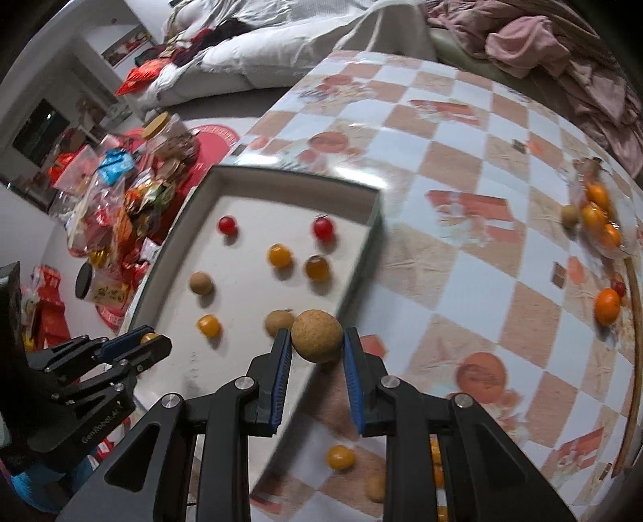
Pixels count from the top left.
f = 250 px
<question>Measure the table at 462,260 to point 468,87, straight line. [centimeters] Round it.</question>
<answer>31 cm</answer>
<question>Work out how far the brown longan at 317,335 is from the camera's viewpoint. [centimeters] Round it.</question>
<answer>11 cm</answer>
<question>I'd like to know the distance between the brown longan at 317,335 and point 205,78. [centimeters] Round it.</question>
<answer>175 cm</answer>
<question>Distance of point 205,78 from the lens (centimeters)? Round it.</question>
<answer>109 cm</answer>
<question>Need depth of point 205,123 from the camera. [centimeters] Round it.</question>
<answer>137 cm</answer>
<question>How far is point 232,213 located from point 368,270 (centimeters)? Round it.</question>
<answer>17 cm</answer>
<question>Distance from camera: which is greater, the table at 462,260 or point 188,118?</question>
<answer>point 188,118</answer>
<question>Compare the depth of point 368,270 and point 232,213; which is closer to the camera?</question>
<answer>point 368,270</answer>
